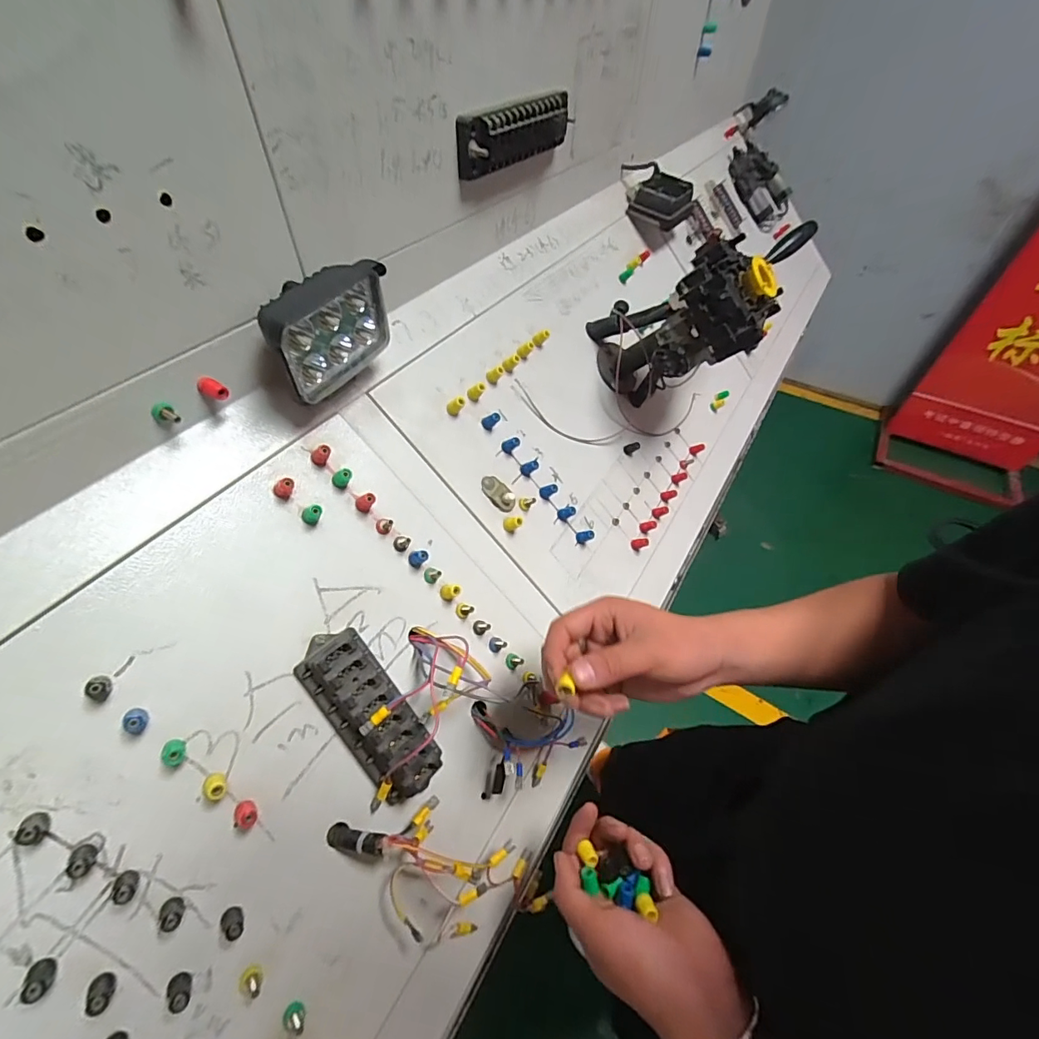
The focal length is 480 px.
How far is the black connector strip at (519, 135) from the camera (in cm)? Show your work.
Opposite edges: (456, 150), (569, 120)
Real size ≈ 12.5 cm
Apparent size = √((569 - 456)² + (150 - 120)²) = 117 px
Distance from the camera = focal length · real size / apparent size = 480 · 12.5 / 117 = 51.3 cm
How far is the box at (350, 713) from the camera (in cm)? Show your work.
Opposite edges: (313, 636), (425, 790)
Real size ≈ 14.7 cm
Apparent size = √((425 - 313)² + (790 - 636)²) = 190 px
Distance from the camera = focal length · real size / apparent size = 480 · 14.7 / 190 = 37.1 cm
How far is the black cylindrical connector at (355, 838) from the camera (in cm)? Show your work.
Opposite edges: (326, 834), (383, 849)
Real size ≈ 4.3 cm
Apparent size = √((383 - 326)² + (849 - 834)²) = 59 px
Distance from the camera = focal length · real size / apparent size = 480 · 4.3 / 59 = 35.0 cm
